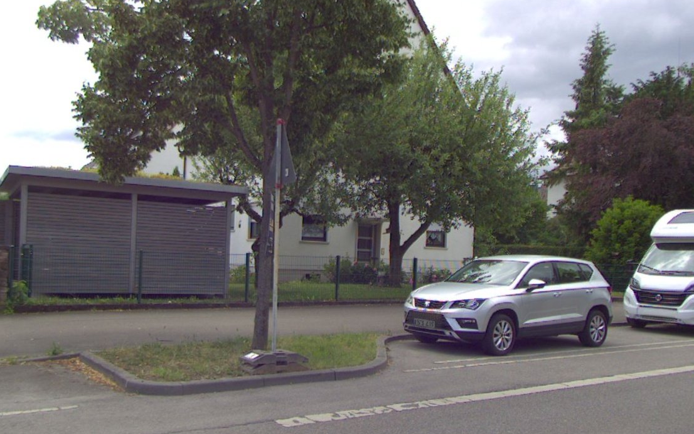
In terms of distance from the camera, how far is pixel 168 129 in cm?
968

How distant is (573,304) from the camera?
11.6m

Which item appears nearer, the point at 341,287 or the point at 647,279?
the point at 647,279

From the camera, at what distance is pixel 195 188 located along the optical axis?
48.2 ft

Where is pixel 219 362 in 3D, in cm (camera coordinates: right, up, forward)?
(-159, -173, 746)

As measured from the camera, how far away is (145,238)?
13.9 meters

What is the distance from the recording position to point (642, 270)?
50.7 ft

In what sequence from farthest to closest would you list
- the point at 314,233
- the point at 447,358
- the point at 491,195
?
the point at 314,233
the point at 491,195
the point at 447,358

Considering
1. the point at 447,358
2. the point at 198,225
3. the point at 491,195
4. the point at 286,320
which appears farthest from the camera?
the point at 491,195

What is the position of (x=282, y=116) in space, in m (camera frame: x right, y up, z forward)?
(-0.91, 1.31, 8.47)

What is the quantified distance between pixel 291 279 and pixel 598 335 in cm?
1006

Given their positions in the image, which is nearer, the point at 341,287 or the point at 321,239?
the point at 341,287

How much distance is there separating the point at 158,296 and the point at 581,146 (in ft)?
79.6

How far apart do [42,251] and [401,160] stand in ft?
30.2

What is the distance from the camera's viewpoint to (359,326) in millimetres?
11473

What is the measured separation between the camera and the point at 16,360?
24.0ft

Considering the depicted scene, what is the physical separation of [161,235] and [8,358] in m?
6.94

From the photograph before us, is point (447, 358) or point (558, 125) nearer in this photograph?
point (447, 358)

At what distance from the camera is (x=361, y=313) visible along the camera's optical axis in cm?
1334

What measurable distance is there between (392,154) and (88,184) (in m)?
8.01

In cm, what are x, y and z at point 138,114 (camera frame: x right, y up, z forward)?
(-317, 150, 915)

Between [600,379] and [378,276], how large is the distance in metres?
12.2

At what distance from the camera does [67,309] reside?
35.9 ft
